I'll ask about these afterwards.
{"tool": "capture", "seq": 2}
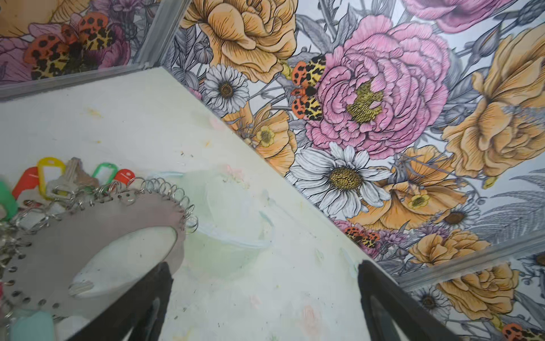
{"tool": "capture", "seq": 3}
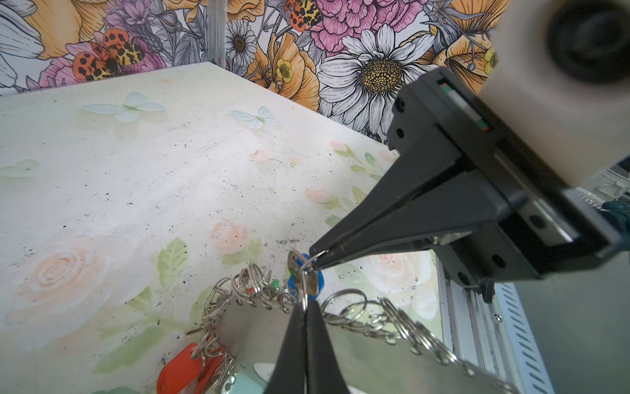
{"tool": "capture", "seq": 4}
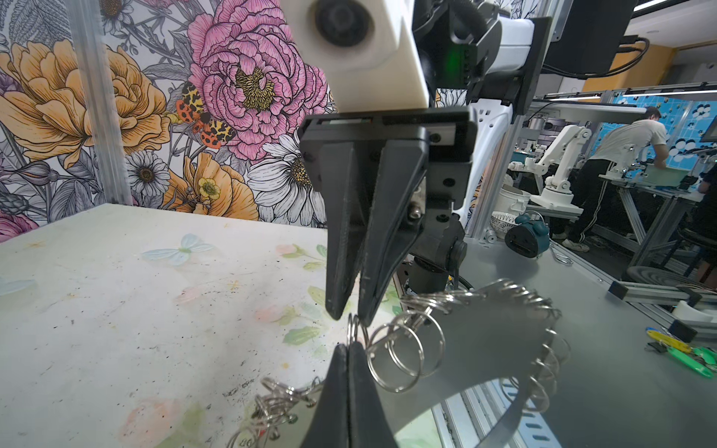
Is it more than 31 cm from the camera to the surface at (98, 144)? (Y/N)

Y

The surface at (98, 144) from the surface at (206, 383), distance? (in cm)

68.4

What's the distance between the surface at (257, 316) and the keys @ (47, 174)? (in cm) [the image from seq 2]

31.8

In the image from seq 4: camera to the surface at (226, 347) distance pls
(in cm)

31.5

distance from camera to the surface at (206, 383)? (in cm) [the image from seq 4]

27.3

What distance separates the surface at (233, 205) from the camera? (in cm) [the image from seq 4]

72.4

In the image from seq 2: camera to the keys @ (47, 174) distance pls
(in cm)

21.3

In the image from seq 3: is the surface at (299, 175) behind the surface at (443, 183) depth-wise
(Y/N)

Y

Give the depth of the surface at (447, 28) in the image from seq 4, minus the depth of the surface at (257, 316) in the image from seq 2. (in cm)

-9.8

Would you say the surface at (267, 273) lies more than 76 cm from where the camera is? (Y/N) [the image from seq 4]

N

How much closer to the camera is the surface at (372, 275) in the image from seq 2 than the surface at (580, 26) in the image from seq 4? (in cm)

51.6

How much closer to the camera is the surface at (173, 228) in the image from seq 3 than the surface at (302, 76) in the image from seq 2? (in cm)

23.1

